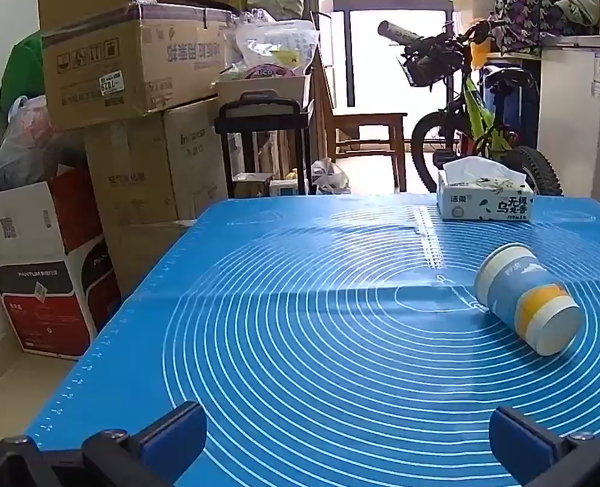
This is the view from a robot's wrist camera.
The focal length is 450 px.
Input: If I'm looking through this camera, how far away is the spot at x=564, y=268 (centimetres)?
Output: Its depth is about 45.0 centimetres.
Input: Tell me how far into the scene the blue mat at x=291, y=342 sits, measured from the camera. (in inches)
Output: Approximately 14.9 inches.
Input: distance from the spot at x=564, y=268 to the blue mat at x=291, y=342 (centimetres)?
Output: Around 32.6 centimetres, point to point.
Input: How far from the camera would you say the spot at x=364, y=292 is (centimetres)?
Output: The depth is 44.2 centimetres.
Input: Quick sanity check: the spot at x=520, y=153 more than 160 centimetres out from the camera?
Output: Nope
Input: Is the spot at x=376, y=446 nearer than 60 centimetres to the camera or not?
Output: Yep
